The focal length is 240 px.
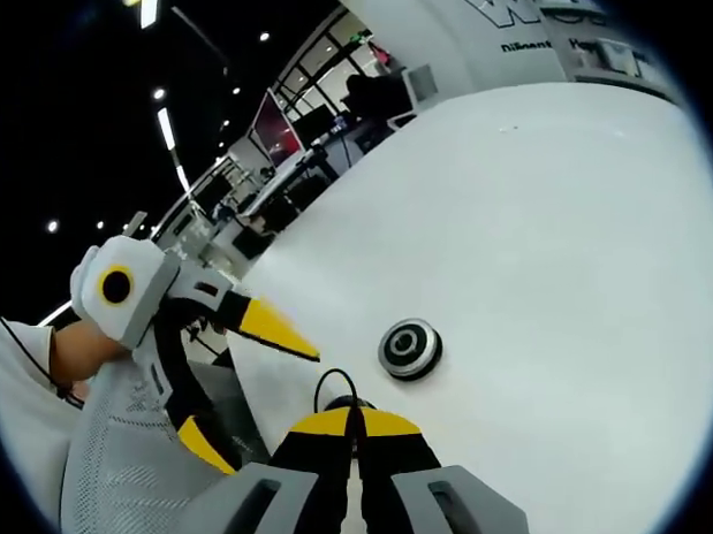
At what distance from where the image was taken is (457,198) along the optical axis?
0.890ft

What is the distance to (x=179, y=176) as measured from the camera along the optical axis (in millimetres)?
3505

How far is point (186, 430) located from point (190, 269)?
112mm

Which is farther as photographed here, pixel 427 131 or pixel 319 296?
pixel 427 131

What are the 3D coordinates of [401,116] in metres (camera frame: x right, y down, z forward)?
(0.330, -1.123, 1.543)

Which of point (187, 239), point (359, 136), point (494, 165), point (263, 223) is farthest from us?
point (187, 239)

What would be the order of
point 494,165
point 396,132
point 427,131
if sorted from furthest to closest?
point 396,132, point 427,131, point 494,165

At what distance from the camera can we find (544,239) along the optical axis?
16.0cm

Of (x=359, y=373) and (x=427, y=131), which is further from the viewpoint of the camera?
(x=427, y=131)

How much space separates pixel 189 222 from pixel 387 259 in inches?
203.35

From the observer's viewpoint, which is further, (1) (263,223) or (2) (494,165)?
(1) (263,223)

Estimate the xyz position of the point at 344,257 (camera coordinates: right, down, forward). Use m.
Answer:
(-0.015, -0.013, 0.322)

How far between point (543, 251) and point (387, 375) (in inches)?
6.26

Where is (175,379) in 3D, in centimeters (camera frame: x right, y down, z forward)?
(-12.2, 7.2, 11.7)

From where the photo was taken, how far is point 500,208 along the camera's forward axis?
0.216 m

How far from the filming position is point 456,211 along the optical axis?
0.838ft

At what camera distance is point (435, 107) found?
2.657 feet

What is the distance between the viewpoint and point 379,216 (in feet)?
1.144

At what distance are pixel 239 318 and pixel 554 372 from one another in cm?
19.0

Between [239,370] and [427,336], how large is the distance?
265mm

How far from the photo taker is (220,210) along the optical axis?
10.305 ft

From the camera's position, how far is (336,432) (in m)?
0.073

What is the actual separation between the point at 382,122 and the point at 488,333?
2.021 metres
